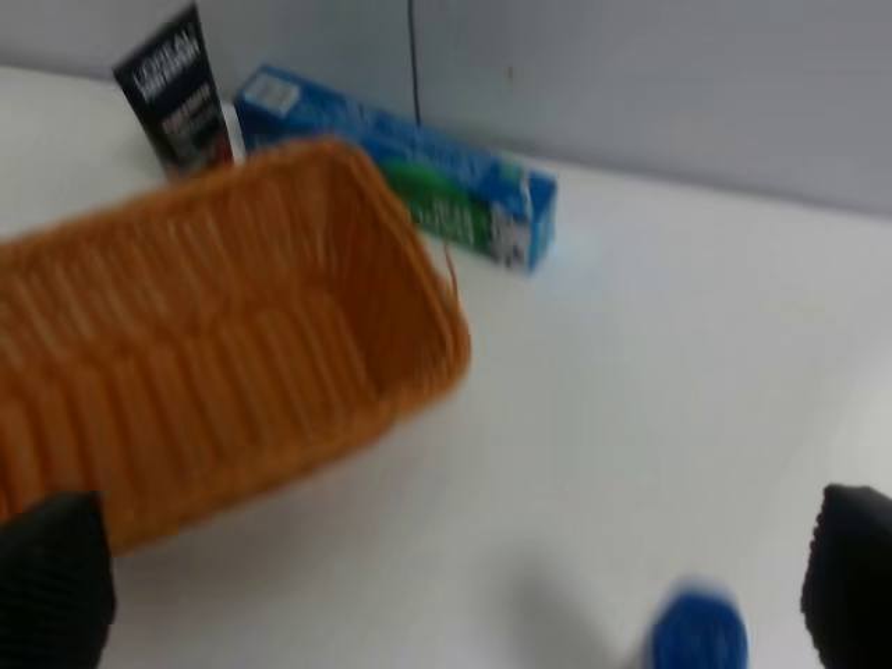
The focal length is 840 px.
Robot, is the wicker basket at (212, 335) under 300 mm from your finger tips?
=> no
